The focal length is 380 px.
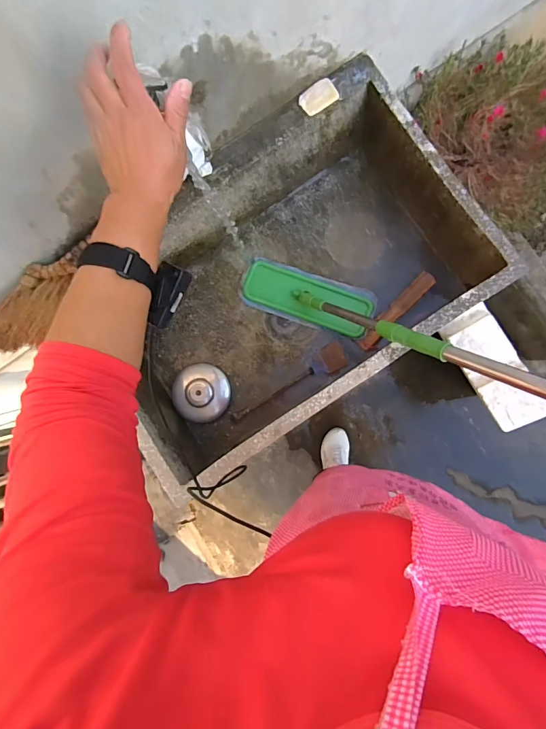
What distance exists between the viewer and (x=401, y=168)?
760mm

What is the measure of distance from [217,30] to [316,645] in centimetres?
66.5

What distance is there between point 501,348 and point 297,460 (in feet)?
2.798

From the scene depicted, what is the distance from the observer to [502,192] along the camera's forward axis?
2.728ft

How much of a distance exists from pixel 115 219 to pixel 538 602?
1.468 ft

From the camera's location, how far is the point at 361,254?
870mm

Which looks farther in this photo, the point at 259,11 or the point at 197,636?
the point at 259,11

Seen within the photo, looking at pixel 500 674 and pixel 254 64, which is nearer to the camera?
pixel 500 674

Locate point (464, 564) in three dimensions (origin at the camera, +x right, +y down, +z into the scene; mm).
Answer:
(126, 131, 245)

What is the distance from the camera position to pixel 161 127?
359mm

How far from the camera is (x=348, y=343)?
0.863m

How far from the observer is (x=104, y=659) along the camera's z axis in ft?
0.509

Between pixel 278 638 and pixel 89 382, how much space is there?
245 mm

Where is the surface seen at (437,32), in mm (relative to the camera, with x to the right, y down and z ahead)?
(329, -664, 736)

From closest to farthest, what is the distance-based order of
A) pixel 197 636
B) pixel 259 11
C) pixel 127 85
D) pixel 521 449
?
1. pixel 197 636
2. pixel 127 85
3. pixel 259 11
4. pixel 521 449

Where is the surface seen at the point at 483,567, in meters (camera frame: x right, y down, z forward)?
(0.141, 0.135, 0.249)

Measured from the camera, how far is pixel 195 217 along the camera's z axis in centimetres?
75.8

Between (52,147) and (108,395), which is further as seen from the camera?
(52,147)

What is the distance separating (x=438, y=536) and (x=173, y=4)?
61.8cm

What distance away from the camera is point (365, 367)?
2.194ft

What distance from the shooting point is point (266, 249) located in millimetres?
894

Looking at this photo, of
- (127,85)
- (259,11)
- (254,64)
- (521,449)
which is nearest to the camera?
(127,85)

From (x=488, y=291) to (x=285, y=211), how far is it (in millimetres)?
485
